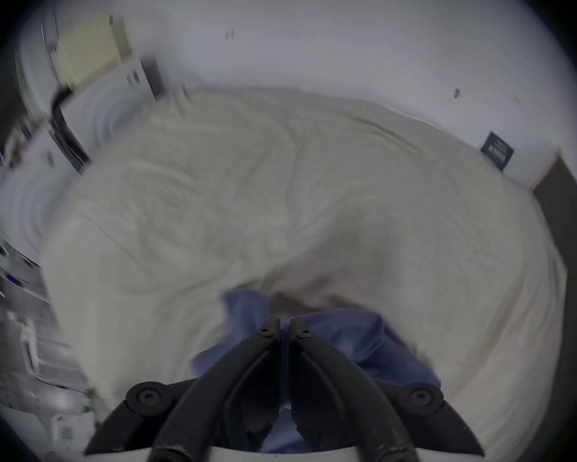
how far away is the spot at pixel [323, 159] from the camera in this shot
Tell me briefly.

39.6 cm from the camera.

is the spot at pixel [287, 70] closer than 110 cm to the camera
(Y/N)

Y.

Can you measure the spot at pixel [287, 70] to the spot at pixel [432, 305]? Tell me briefly.

About 94.6 cm, straight-line.

Check which of the spot at pixel [255, 288] and the spot at pixel [396, 89] is farther from the camera. Tell me briefly.

The spot at pixel [396, 89] is further.

Estimate depth: the spot at pixel [414, 157]. Tell me briefly.

Roughly 40.9 cm from the viewpoint.

